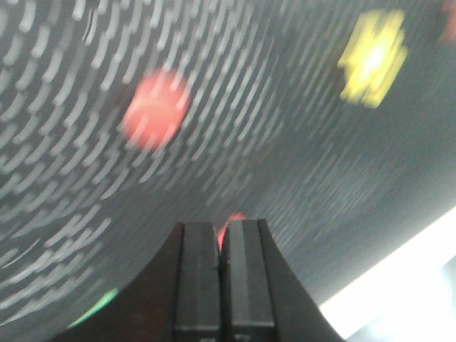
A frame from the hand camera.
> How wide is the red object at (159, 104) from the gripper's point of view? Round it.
4 cm
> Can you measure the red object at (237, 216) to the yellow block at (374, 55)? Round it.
19 cm
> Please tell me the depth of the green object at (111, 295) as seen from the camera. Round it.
29 cm
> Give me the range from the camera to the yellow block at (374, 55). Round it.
31 cm
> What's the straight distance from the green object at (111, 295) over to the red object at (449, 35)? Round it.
43 cm
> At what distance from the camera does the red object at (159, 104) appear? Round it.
25 cm
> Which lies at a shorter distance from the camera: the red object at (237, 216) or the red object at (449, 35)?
the red object at (237, 216)
